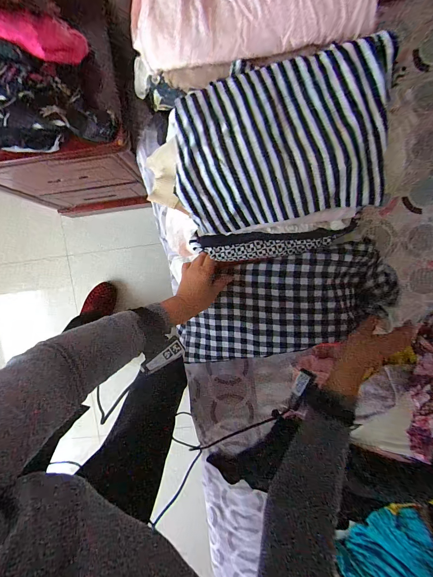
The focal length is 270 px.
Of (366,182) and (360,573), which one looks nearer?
(366,182)

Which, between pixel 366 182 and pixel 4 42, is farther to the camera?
pixel 4 42

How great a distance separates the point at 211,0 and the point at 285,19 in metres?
0.100

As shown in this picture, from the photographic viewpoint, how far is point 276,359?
0.620 m

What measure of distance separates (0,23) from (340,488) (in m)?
1.074

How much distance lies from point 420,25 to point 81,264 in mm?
1223

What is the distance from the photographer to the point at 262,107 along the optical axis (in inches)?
12.92

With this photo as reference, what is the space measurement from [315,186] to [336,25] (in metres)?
0.212

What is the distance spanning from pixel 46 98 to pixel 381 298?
0.692 meters

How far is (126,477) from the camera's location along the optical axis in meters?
0.581

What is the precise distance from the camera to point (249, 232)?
0.422 m

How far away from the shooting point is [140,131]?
1.941ft

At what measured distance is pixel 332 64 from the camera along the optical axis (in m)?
0.323

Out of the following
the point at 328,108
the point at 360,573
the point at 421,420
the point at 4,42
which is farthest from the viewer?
the point at 360,573

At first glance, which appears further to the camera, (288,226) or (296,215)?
(288,226)

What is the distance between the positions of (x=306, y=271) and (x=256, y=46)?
1.103 ft

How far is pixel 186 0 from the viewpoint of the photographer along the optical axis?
1.132ft

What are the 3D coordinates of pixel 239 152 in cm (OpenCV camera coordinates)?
(2.9, -16.8, 33.0)

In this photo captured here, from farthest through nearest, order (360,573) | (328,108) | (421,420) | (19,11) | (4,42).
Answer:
(360,573) > (421,420) > (19,11) > (4,42) > (328,108)

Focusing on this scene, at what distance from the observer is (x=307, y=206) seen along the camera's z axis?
35.6 cm

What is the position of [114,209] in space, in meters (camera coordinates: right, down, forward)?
(-0.418, -0.323, 1.091)

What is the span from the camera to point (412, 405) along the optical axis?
54.0cm

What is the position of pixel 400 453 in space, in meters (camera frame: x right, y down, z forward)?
(0.382, 0.342, 0.554)
